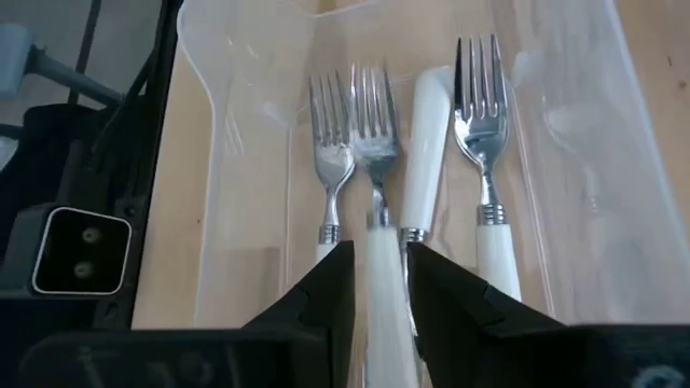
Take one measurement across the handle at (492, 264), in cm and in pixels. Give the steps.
Actual span ≈ 1.4 cm
Opposite edges: (479, 266), (514, 261)
Apparent span = sqrt((514 - 479)^2 + (266 - 261)^2) = 35 px
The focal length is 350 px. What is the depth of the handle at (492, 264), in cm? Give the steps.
Depth = focal length * actual span / apparent span = 350 * 1.4 / 35 = 14.0 cm
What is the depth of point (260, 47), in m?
0.224
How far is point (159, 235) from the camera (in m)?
0.212
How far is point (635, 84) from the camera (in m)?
0.151
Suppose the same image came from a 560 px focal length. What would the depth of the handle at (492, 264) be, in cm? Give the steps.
Depth = focal length * actual span / apparent span = 560 * 1.4 / 35 = 22.4 cm
